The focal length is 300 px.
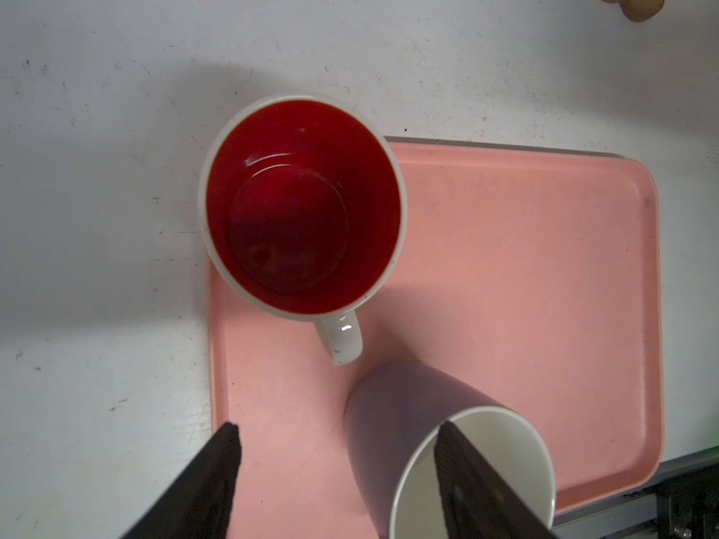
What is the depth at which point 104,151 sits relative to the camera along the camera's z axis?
0.161 metres

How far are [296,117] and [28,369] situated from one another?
0.191 m

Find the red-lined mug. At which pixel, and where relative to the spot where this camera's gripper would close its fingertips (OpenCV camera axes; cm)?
(302, 205), offset (-2.9, -8.7, 9.5)

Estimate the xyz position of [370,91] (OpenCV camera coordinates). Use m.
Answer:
(0.007, -0.119, 0.215)

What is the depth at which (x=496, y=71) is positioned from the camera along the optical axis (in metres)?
0.252

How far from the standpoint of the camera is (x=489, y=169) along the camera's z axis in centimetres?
24.7

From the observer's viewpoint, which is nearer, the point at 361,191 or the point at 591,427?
the point at 361,191

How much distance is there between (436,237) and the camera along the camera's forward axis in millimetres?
232

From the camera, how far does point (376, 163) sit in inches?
5.46

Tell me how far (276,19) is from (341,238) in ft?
0.465

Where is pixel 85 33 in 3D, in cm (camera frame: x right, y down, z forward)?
(-15.6, -12.6, 15.7)

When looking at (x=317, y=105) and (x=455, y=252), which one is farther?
(x=455, y=252)

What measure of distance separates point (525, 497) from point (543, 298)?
5.86 inches

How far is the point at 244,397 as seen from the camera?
186mm

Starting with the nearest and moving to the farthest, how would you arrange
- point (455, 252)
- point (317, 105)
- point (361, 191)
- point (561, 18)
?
point (317, 105) → point (361, 191) → point (455, 252) → point (561, 18)

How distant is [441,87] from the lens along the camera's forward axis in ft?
0.770

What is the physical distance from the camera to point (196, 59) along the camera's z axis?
6.94 inches

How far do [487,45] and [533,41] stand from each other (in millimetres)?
48
